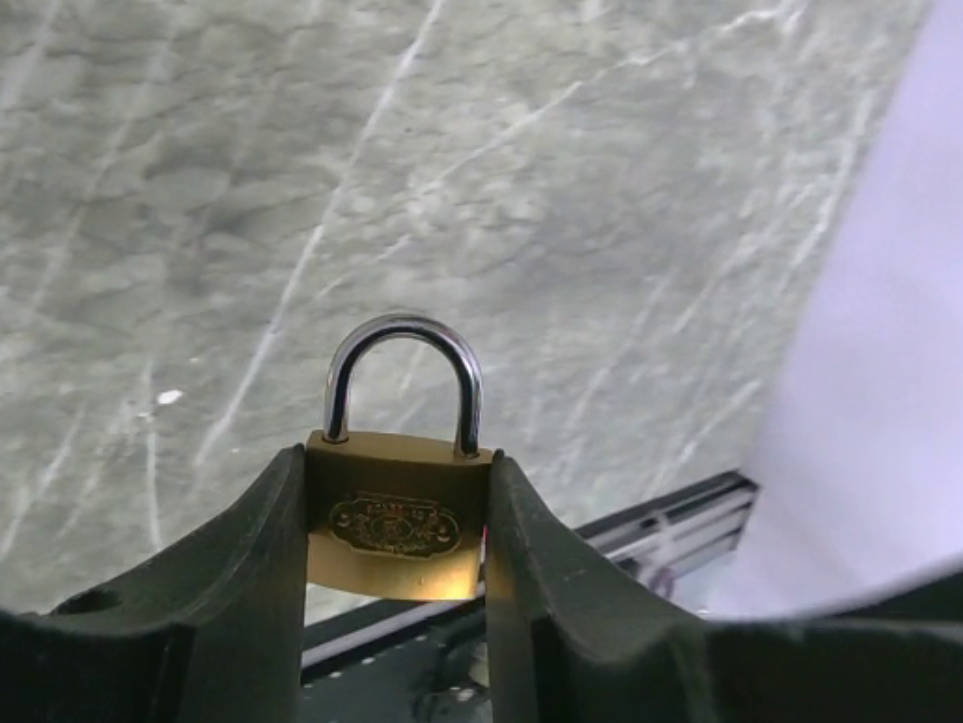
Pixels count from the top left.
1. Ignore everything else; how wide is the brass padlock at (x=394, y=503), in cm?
about 3.5 cm
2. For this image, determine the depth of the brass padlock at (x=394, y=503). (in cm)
about 14.2 cm
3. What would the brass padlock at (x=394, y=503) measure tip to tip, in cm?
about 5.7 cm
